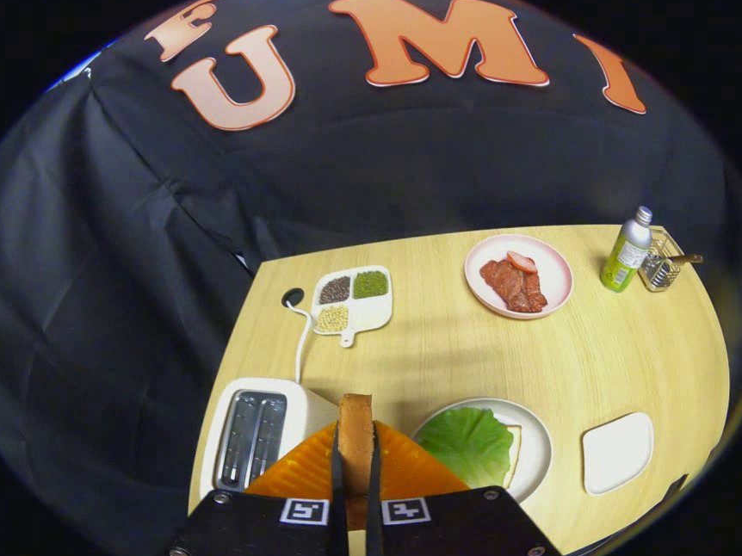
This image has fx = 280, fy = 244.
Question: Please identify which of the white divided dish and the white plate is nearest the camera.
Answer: the white plate

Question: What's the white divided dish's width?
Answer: 6.3in

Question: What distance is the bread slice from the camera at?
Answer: 4.3in

